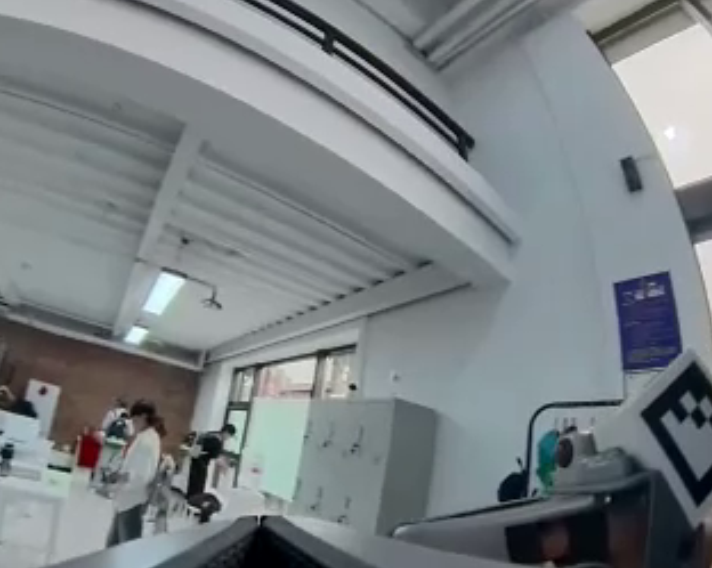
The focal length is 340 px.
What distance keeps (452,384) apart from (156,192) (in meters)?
2.36

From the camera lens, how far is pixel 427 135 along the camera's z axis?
5.995ft

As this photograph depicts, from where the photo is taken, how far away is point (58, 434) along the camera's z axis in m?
3.47

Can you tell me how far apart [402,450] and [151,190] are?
7.624ft

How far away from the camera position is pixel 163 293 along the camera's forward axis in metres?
2.65

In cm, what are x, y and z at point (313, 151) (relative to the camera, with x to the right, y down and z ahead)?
(-16.0, -56.3, 145.2)

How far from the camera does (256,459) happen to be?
319.7 cm

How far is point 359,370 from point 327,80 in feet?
7.22

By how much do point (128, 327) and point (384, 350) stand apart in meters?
3.58

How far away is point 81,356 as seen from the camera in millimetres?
4061

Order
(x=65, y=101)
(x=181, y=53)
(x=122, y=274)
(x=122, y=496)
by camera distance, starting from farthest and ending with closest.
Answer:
(x=122, y=274), (x=122, y=496), (x=65, y=101), (x=181, y=53)

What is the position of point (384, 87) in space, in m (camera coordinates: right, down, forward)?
(0.242, -1.335, 2.328)

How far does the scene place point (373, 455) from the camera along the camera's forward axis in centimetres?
190.7

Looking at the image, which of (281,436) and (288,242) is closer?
(288,242)

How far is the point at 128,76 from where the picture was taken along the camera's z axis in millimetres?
1045

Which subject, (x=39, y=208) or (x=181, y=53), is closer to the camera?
(x=181, y=53)

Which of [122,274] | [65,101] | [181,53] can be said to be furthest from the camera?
[122,274]

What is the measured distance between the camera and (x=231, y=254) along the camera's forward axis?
9.032ft

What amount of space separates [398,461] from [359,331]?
4.638 feet

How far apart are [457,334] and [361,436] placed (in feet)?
3.10

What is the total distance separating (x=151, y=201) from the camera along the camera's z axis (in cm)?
215.6

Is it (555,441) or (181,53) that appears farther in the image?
(555,441)

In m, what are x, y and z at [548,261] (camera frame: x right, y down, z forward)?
(1.159, -0.159, 2.092)
